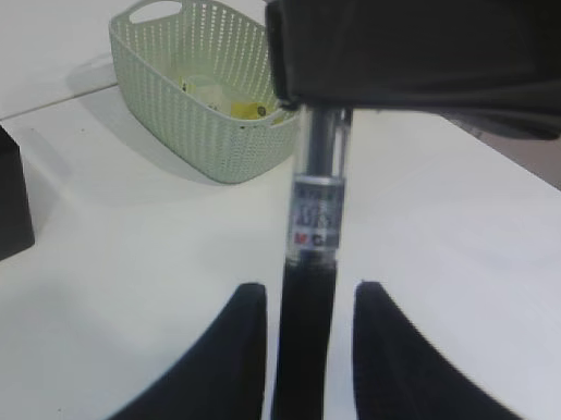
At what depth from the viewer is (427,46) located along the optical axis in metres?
0.087

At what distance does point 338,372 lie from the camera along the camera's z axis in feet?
1.353

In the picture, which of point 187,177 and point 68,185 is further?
point 187,177

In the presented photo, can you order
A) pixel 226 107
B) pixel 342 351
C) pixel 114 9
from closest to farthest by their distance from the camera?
pixel 342 351, pixel 226 107, pixel 114 9

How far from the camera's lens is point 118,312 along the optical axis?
1.358 feet

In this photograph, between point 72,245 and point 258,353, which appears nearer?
point 258,353

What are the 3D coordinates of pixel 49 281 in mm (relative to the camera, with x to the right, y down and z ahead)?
(-175, 54, 422)

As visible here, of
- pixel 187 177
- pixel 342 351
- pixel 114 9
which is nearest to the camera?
pixel 342 351

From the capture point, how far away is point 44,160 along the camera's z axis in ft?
1.659

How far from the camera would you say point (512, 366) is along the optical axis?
44.7cm

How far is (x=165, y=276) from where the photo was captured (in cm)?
44.3

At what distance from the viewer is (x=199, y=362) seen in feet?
0.284

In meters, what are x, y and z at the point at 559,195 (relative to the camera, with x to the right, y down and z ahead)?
(0.329, -0.017, 0.625)

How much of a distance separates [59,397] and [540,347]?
0.382 meters

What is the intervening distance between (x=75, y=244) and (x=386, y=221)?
28.8 cm

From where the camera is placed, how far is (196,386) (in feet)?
0.262

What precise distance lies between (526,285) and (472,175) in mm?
155

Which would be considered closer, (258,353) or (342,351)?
(258,353)

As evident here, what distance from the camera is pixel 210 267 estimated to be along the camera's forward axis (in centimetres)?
45.8

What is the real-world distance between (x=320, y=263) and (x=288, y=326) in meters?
0.014

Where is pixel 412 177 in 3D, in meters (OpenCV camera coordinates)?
(0.148, -0.036, 0.594)

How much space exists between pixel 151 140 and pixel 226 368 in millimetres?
494
